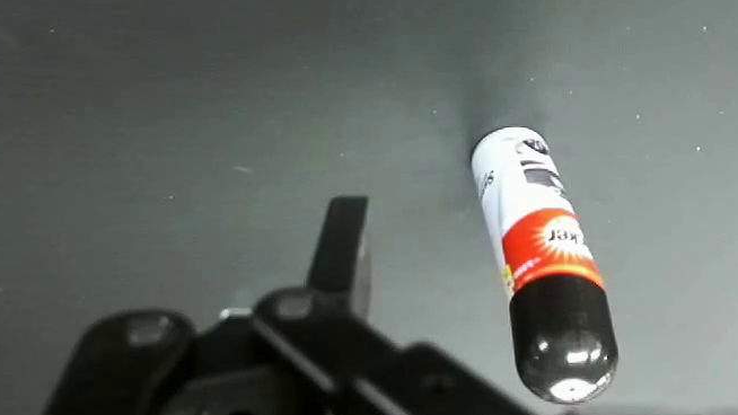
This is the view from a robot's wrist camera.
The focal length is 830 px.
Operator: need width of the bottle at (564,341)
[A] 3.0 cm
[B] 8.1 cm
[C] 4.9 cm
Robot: [C]
